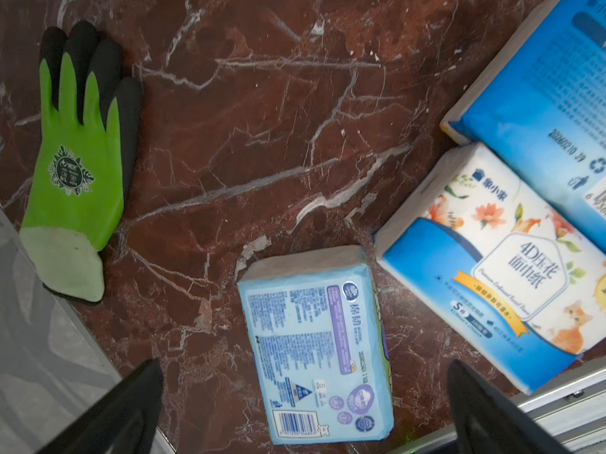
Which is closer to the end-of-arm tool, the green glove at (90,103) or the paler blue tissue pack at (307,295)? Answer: the paler blue tissue pack
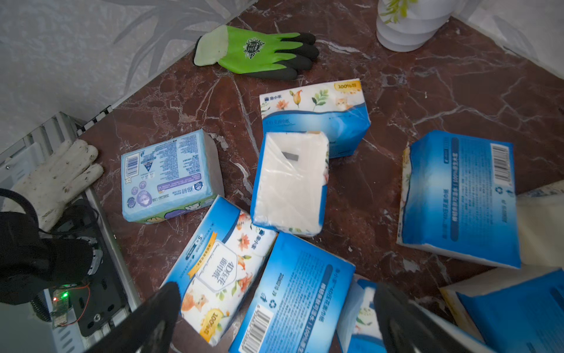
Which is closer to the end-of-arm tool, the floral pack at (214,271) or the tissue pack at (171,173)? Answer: the floral pack
